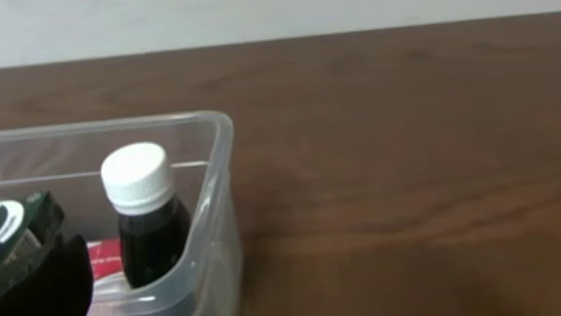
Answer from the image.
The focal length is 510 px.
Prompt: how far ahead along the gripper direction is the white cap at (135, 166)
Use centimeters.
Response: 11.9 centimeters.

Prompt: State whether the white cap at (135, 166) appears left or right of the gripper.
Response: Left.

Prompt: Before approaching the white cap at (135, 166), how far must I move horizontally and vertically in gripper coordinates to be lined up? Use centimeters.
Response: 9.2 centimeters left, 5.2 centimeters down.

